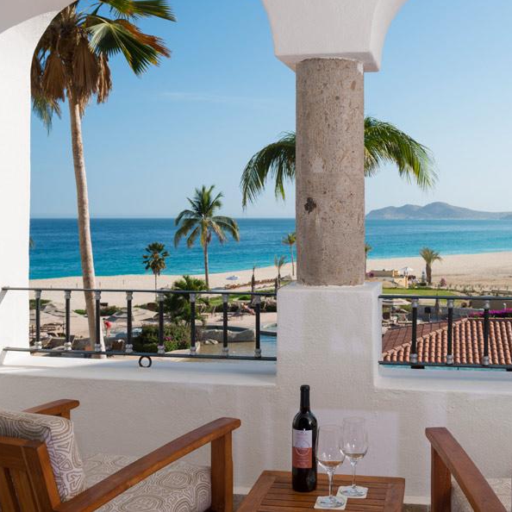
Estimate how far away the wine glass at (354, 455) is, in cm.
203.1
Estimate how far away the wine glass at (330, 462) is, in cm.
199.8
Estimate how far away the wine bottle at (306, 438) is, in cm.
213.1
